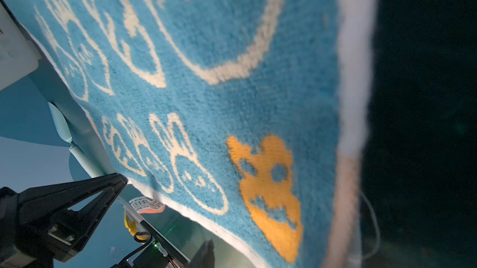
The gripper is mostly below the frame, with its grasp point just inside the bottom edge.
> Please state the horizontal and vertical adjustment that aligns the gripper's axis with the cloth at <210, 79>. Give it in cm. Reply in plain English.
Move 1.3 cm left and 7.5 cm up.
